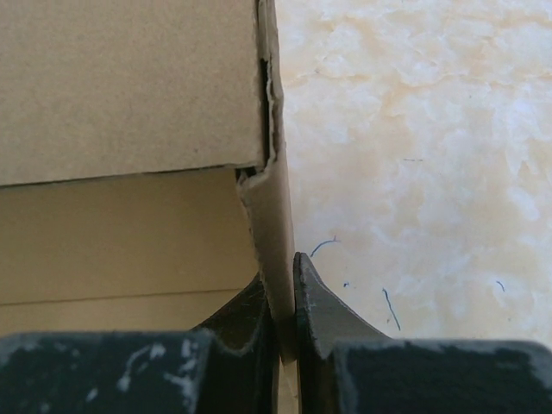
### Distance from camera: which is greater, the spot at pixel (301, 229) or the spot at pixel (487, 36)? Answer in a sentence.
Of the spot at pixel (301, 229) and the spot at pixel (487, 36), the camera is farther from the spot at pixel (487, 36).

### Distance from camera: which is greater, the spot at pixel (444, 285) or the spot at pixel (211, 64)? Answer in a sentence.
Of the spot at pixel (444, 285) and the spot at pixel (211, 64), the camera is farther from the spot at pixel (444, 285).

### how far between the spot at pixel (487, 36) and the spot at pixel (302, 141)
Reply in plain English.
Straight-line distance, the spot at pixel (487, 36) to the spot at pixel (302, 141): 17.1cm.

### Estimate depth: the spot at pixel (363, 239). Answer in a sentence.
From the lens, the spot at pixel (363, 239) is about 23.0cm away.

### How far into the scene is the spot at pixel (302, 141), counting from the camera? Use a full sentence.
The distance between the camera and the spot at pixel (302, 141) comes out to 26.1cm.

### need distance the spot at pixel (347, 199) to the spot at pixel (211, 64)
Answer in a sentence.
The actual distance between the spot at pixel (347, 199) and the spot at pixel (211, 64) is close to 18.1cm.

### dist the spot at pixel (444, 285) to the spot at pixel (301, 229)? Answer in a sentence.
The vector from the spot at pixel (444, 285) to the spot at pixel (301, 229) has a length of 9.2cm.

